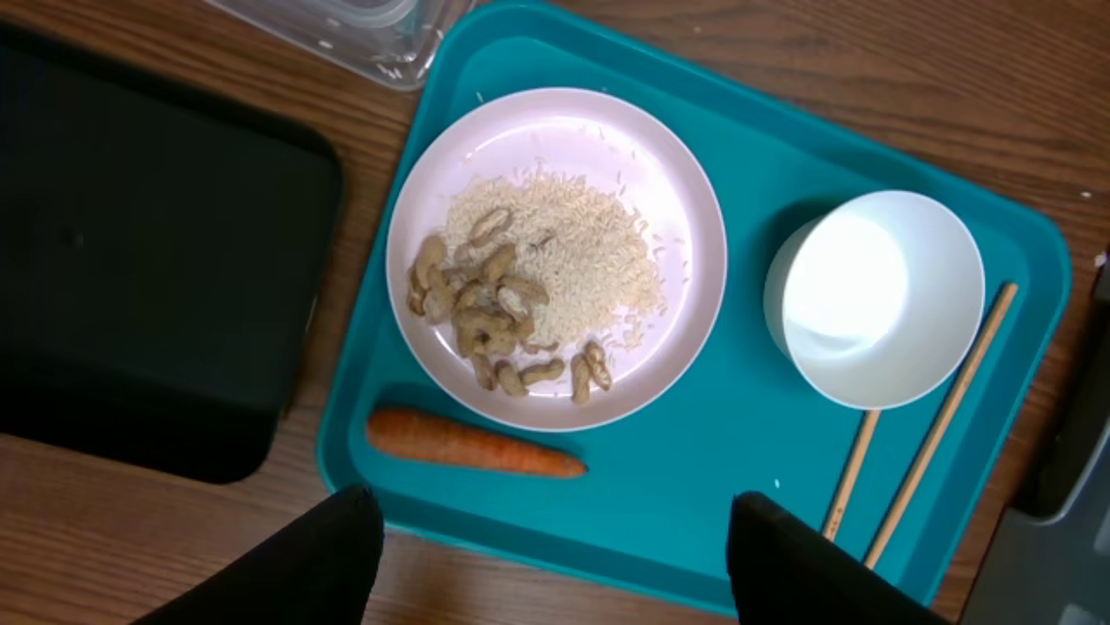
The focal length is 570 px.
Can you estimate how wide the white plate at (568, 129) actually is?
18.5 cm
